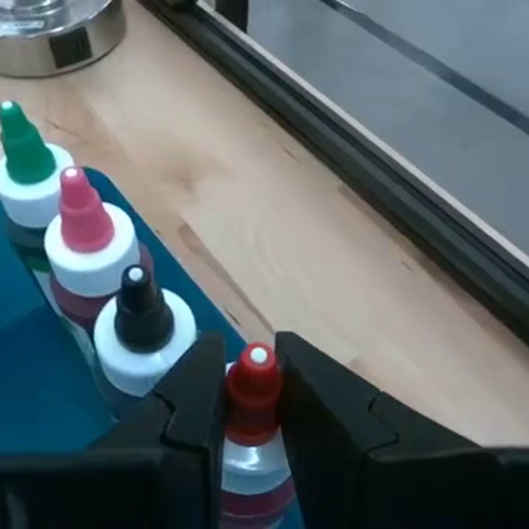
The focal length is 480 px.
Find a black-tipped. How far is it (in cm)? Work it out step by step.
Position in the image: (144, 324)
Opposite edges: (118, 308), (169, 308)
Span in the image = 169 - 118 = 51 px
Actual span ≈ 1.2 cm
Distance = focal length · actual span / span in the image = 480 · 1.2 / 51 = 11.3 cm
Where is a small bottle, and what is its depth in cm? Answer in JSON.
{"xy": [257, 492], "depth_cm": 10.5}
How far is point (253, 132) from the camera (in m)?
0.31
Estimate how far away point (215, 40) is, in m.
0.35
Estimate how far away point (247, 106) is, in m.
0.32
